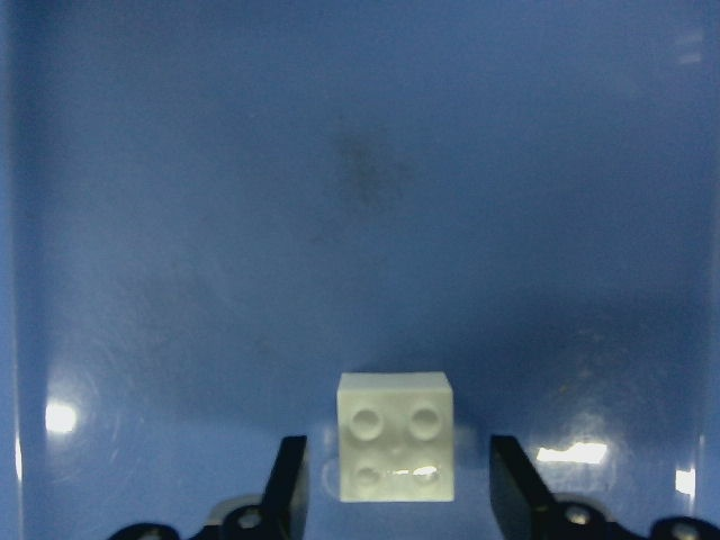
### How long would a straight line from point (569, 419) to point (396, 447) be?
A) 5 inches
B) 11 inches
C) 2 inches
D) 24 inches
C

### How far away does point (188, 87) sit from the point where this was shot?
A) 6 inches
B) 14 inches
A

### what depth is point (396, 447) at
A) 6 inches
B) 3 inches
A

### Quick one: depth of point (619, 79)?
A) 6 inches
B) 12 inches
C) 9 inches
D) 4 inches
A

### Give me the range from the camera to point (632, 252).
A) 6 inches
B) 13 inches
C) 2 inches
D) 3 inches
A

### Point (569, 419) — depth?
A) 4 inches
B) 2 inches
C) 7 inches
C

